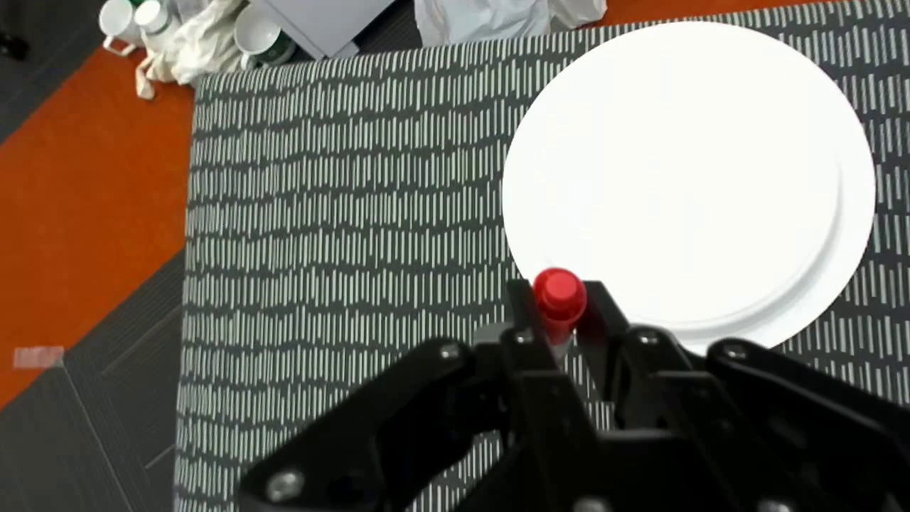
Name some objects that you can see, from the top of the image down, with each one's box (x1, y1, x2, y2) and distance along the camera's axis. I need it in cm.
- white plastic bag: [136, 0, 244, 100], 112.8 cm
- white mug: [233, 6, 296, 69], 108.9 cm
- white round plate: [502, 22, 875, 354], 39.0 cm

